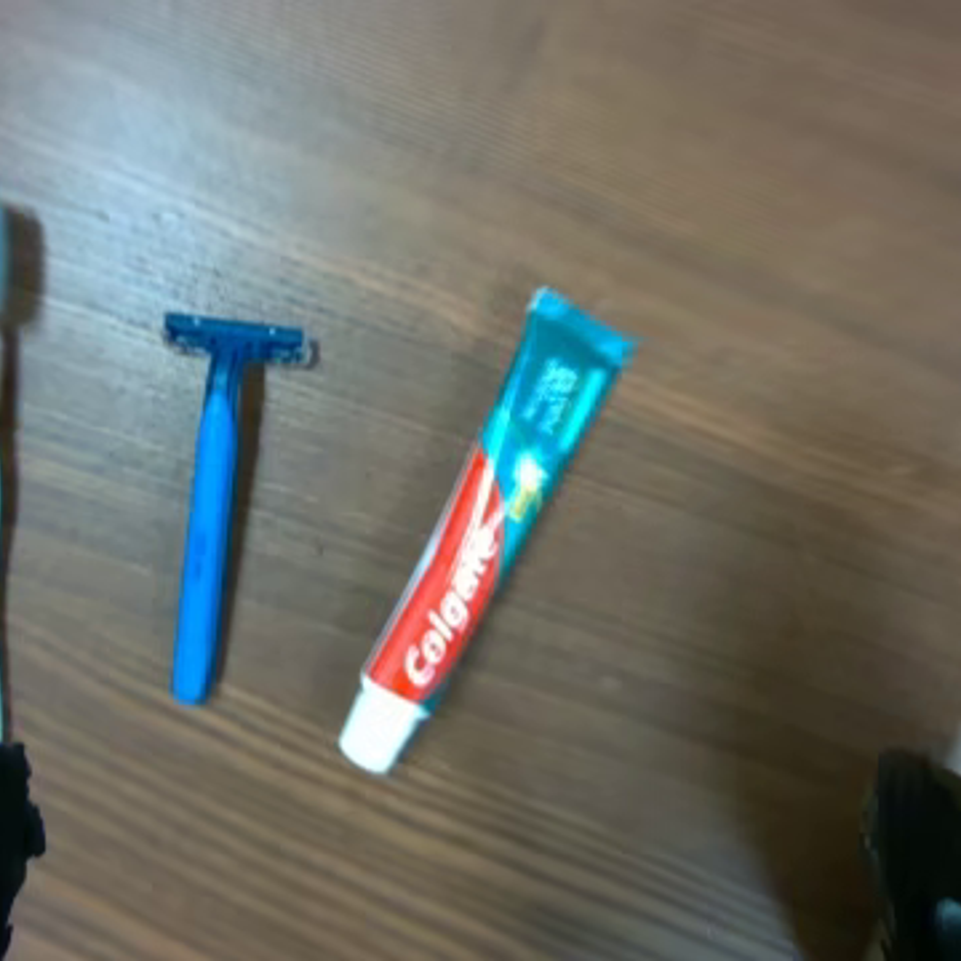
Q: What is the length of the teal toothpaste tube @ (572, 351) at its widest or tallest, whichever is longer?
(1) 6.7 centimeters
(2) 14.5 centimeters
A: 2
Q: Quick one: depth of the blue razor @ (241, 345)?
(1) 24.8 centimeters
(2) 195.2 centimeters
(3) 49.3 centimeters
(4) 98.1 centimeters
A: 1
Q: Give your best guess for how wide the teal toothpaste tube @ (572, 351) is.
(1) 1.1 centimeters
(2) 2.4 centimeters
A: 2
